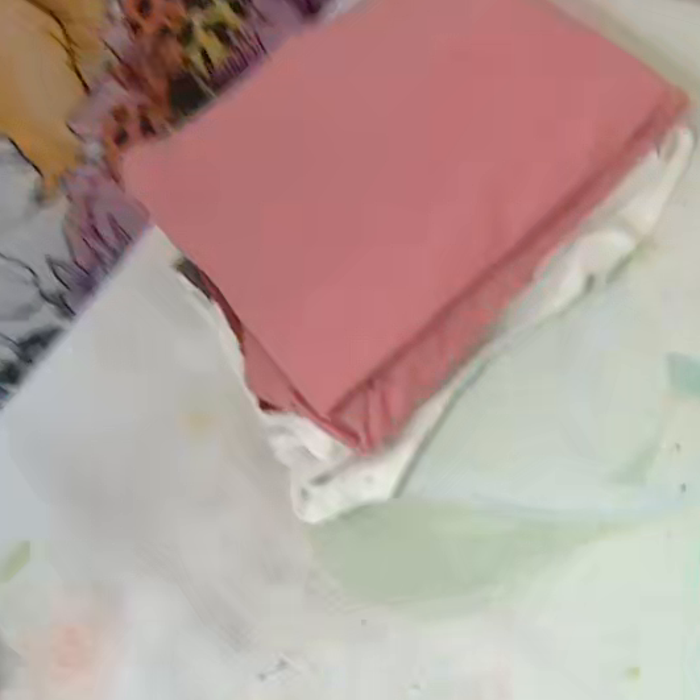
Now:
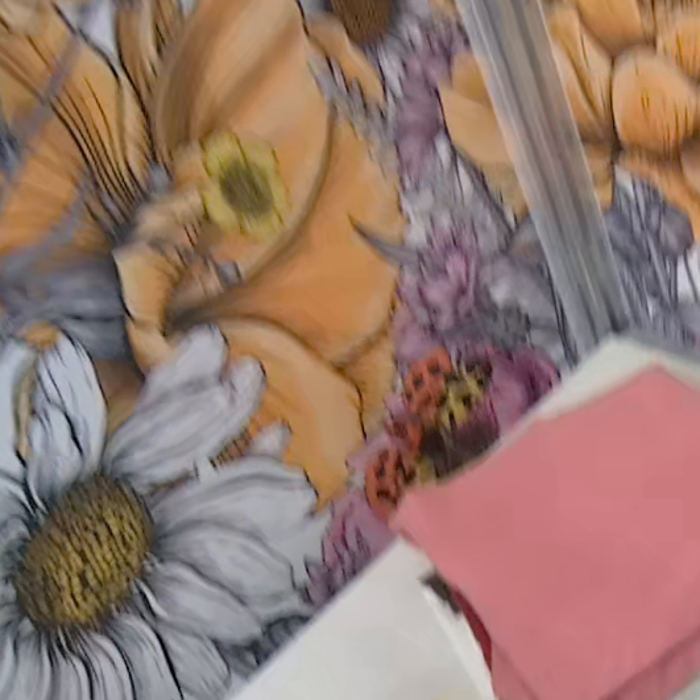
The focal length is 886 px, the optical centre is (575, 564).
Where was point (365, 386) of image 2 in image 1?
[67, 14]
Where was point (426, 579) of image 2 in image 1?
[178, 263]
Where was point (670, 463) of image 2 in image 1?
[440, 69]
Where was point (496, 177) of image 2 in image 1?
out of view
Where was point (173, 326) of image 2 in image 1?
out of view
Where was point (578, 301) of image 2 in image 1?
out of view
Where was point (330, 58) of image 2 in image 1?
out of view
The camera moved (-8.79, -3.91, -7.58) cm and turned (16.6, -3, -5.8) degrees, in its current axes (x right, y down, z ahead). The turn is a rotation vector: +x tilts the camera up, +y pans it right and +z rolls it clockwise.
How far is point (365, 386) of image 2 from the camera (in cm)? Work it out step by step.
Same point in image 1: (67, 14)
Lens distortion: small, but non-square pixels can throw off triangulation
Depth ~ 70.1 cm
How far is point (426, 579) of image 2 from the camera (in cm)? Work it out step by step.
Same point in image 1: (178, 263)
Lens distortion: small, but non-square pixels can throw off triangulation
Depth ~ 64.3 cm
